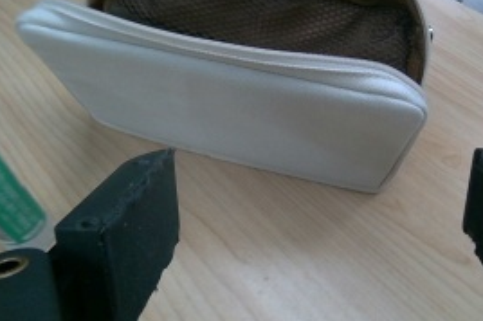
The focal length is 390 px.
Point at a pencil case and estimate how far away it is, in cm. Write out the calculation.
Position in the image: (240, 49)
Endpoints: (42, 0), (422, 92)
Size in pixels = √((422 − 42)² + (92 − 0)²) = 391 px
Real size ≈ 17.9 cm
Depth = focal length × real size / size in pixels = 390 × 17.9 / 391 = 17.9 cm
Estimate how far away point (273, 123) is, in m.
0.199
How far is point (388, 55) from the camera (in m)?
0.224
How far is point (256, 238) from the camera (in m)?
0.224
